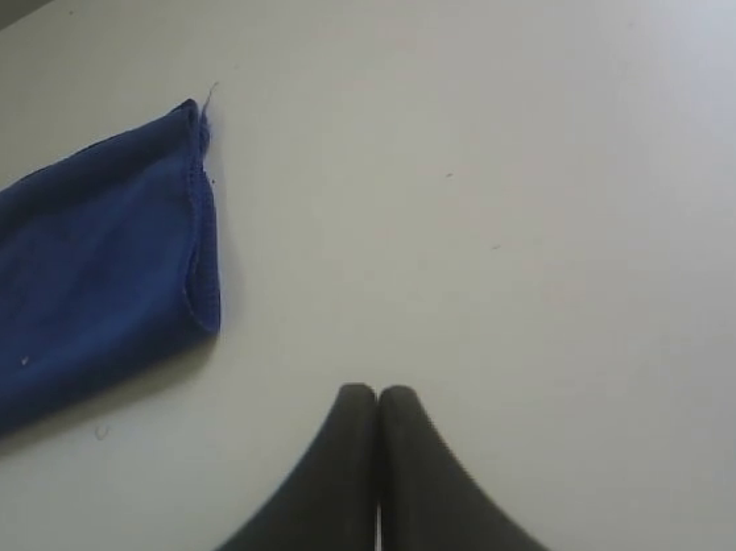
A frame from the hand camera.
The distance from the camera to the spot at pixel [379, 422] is 10.0 cm.
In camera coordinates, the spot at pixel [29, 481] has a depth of 31.4 cm.
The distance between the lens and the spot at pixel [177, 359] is 31.4 cm.
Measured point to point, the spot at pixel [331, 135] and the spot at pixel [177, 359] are 14.0 cm apart.
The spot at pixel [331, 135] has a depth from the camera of 34.8 cm.
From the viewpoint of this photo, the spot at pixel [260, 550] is 6.8 cm away.
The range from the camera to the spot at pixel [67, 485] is 30.3 cm.
